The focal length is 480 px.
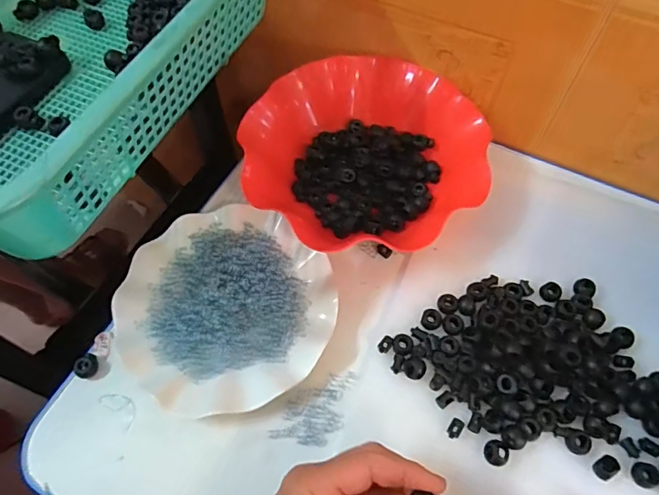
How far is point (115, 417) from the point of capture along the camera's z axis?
1.257 ft

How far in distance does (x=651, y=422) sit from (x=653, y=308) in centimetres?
9.9

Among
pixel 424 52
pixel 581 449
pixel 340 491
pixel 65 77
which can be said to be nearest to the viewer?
pixel 340 491

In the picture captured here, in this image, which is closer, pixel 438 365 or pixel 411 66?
pixel 438 365

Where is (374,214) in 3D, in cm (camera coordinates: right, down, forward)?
(4.3, -3.1, 46.0)

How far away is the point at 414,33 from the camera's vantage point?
0.467 m

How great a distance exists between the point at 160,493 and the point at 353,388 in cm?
16.2

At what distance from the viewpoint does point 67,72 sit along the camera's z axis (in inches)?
16.81

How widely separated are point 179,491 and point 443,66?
0.441m

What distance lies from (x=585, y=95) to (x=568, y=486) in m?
0.329

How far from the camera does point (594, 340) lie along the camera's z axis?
15.20 inches

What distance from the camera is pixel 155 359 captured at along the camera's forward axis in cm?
39.4

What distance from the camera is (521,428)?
14.16 inches

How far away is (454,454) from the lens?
0.359 meters

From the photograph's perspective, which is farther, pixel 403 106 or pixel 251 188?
pixel 403 106

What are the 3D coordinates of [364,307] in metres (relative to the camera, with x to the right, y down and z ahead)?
(0.031, 0.053, 0.427)

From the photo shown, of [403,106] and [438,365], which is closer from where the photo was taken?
[438,365]

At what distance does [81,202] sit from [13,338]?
1.108 meters

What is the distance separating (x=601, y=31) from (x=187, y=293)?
407 mm

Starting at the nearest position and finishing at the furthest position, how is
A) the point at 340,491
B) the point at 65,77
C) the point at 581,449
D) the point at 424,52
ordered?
the point at 340,491 → the point at 581,449 → the point at 65,77 → the point at 424,52

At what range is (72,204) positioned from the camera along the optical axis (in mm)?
315

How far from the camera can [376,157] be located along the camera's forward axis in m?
0.476

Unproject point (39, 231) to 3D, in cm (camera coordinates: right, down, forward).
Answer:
(-18.5, -1.0, 30.6)
